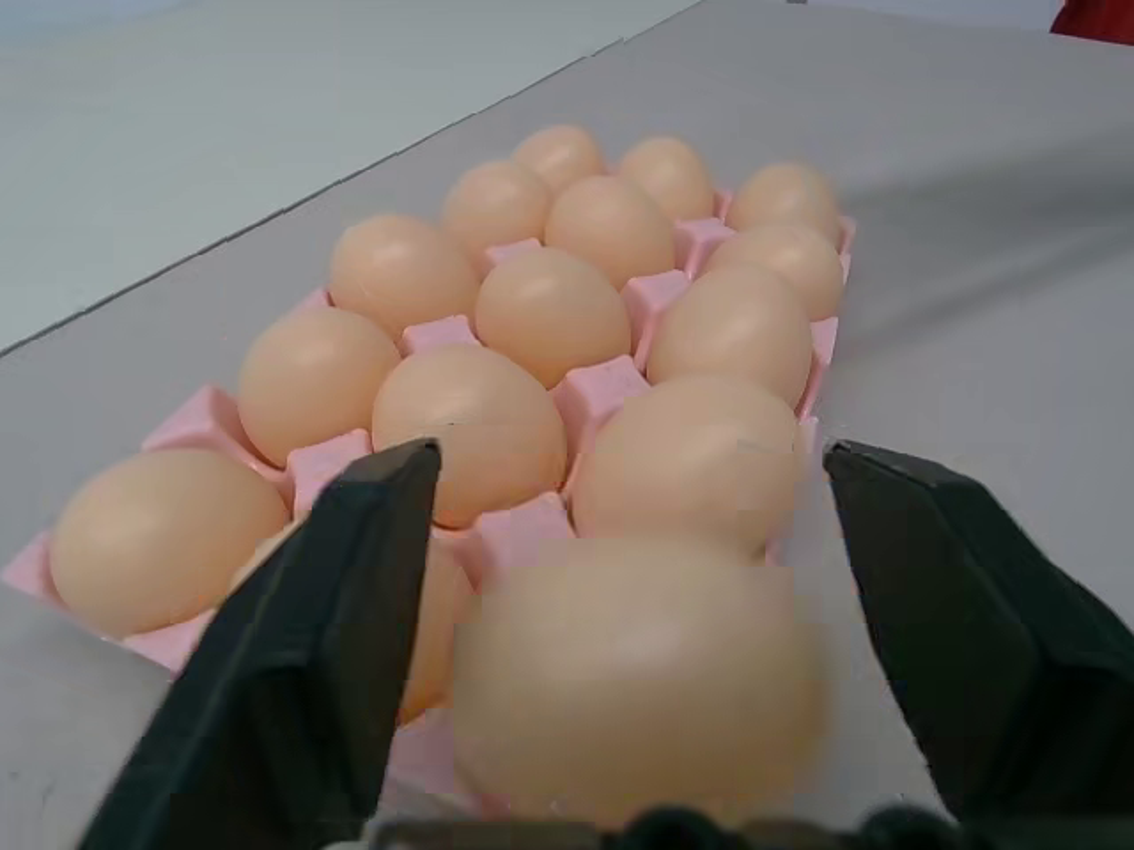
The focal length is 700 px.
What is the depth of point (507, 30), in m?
0.513
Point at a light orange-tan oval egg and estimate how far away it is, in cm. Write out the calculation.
Location: (605, 220)
Edge pixels: (560, 194), (672, 266)
Size in pixels = sqrt((672 - 560)^2 + (266 - 194)^2) = 133 px
True size: about 4.0 cm
Depth = focal length * true size / size in pixels = 700 * 4.0 / 133 = 21.1 cm
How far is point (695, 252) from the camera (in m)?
0.219
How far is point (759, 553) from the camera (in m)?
0.129
